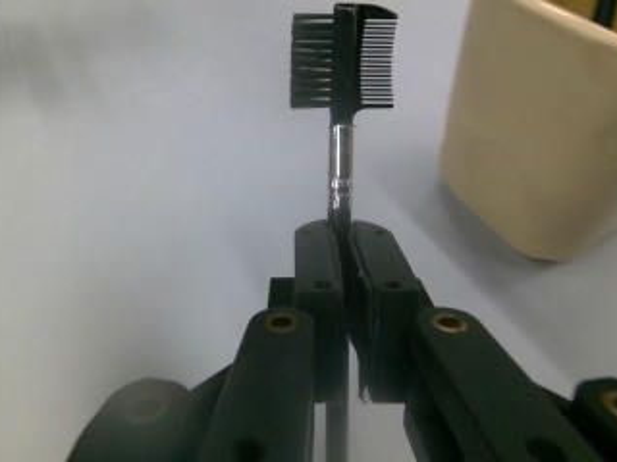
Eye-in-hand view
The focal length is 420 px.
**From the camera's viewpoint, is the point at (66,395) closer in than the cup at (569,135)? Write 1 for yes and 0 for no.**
0

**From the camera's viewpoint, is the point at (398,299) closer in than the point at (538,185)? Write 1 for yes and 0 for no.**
1

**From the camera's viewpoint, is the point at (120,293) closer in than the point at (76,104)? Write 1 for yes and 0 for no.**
1

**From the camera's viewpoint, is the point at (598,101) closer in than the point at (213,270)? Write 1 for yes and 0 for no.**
1

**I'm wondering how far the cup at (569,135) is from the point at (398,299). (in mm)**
107

